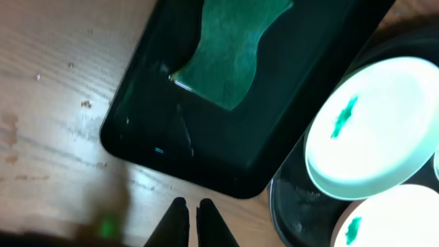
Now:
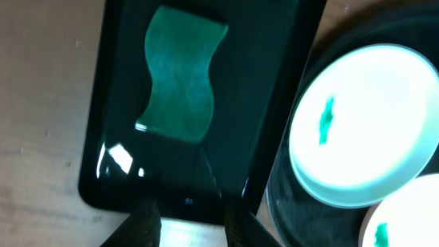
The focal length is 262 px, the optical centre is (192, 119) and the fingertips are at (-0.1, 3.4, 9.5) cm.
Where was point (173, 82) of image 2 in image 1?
[224, 44]
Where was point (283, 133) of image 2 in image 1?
[311, 120]
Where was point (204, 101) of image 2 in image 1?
[247, 71]
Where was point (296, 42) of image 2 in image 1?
[347, 35]
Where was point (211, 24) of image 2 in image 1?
out of view
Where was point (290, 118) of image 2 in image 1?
[318, 107]
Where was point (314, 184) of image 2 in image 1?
[314, 172]
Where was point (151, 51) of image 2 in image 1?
[210, 5]
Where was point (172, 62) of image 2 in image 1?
[230, 23]
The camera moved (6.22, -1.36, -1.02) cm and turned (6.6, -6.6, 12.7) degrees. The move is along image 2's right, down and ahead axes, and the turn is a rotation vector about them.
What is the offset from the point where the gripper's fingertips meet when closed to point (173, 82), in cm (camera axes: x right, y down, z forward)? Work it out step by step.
Match in image 1: (224, 44)
Lens distortion: small
Without the rotation = (224, 44) rotated by (-6.6, 6.6, -12.7) degrees = (240, 66)
Parallax in x = 240 - 173 = 67 px
Pixels from centre = 240 - 192 = 48 px
Depth = (focal length × move right - pixels from centre × move ahead) / parallax = (262 × 6.22 - 48 × (-1.02)) / 67 = (1629.64 - (-48.96)) / 67 = 1678.6 / 67 = 25.1 cm
Right of the camera = (x - centre x) × depth / focal length = (173 - 192) × 25.1 / 262 = -1.8 cm
Down from the camera = (y - centre y) × depth / focal length = (82 - 119) × 25.1 / 262 = -3.5 cm
Offset = (right, down, depth) - fingertips = (-1.8, -3.5, 25.1) - (-0.1, 3.4, 9.5) = (-1.7, -6.9, 15.6) cm
Is that point where the fingertips would close? no
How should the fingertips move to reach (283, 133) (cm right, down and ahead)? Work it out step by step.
Match in image 1: (311, 120)
Lens distortion: small
Without the rotation = (311, 120) rotated by (-6.6, 6.6, -12.7) degrees = (350, 120)
Parallax in x = 350 - 283 = 67 px
Pixels from centre = 350 - 192 = 158 px
Depth = (focal length × move right - pixels from centre × move ahead) / parallax = (262 × 6.22 - 158 × (-1.02)) / 67 = (1629.64 - (-161.16)) / 67 = 1790.8 / 67 = 26.7 cm
Right of the camera = (x - centre x) × depth / focal length = (283 - 192) × 26.7 / 262 = 9.3 cm
Down from the camera = (y - centre y) × depth / focal length = (133 - 119) × 26.7 / 262 = 1.4 cm
Offset = (right, down, depth) - fingertips = (9.3, 1.4, 26.7) - (-0.1, 3.4, 9.5) = (9.4, -2.0, 17.2) cm
Is that point where the fingertips would close? no
